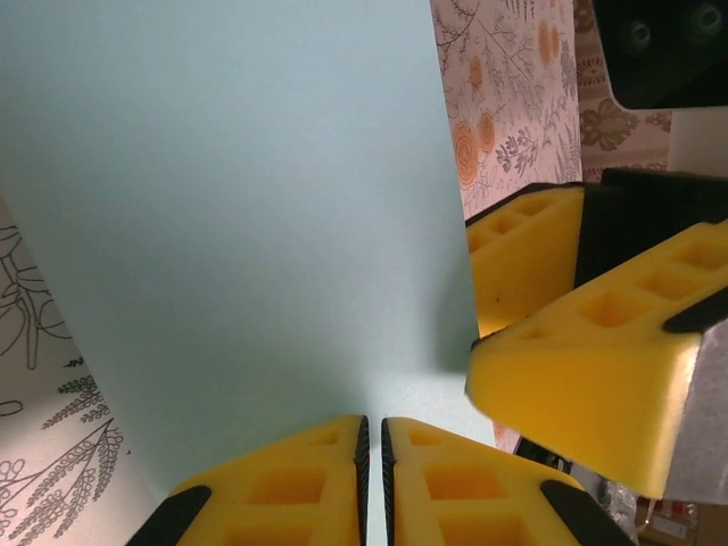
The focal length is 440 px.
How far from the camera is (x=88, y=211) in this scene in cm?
7.3

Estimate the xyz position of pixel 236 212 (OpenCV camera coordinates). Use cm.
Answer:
(-2.4, -1.1, 8.0)

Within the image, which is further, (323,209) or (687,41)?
(687,41)

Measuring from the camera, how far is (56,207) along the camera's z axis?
0.073 m

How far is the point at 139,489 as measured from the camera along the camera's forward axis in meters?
0.116

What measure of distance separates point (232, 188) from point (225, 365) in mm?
34

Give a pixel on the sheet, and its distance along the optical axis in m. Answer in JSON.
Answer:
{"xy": [250, 193], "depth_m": 0.080}

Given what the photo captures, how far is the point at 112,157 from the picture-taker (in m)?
0.071

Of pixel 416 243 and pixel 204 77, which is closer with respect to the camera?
pixel 204 77

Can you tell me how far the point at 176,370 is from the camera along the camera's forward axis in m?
0.083

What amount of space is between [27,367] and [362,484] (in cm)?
7.9

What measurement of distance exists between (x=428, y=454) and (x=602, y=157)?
0.641 metres

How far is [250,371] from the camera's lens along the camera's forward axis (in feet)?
0.285

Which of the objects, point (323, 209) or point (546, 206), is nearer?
point (323, 209)

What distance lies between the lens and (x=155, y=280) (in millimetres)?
78

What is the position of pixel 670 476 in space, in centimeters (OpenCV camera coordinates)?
(5.5, 3.7, 8.0)

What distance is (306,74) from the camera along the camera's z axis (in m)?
0.079

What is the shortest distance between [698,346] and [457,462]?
0.044 metres
